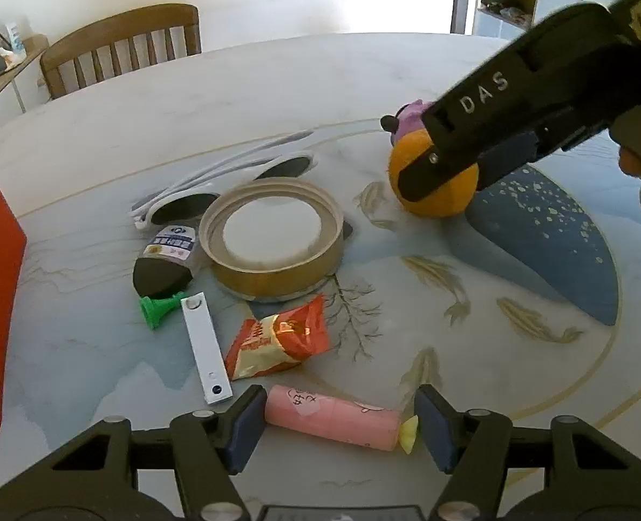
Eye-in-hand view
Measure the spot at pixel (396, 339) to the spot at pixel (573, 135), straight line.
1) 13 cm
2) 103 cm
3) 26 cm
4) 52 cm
1
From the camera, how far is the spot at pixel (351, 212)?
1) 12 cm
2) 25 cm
2
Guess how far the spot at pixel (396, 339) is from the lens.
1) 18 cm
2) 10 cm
1
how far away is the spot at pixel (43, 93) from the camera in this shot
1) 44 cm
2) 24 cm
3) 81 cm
3
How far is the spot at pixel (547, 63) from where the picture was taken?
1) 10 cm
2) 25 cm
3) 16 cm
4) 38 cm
1
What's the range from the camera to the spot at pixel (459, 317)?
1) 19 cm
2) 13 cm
1
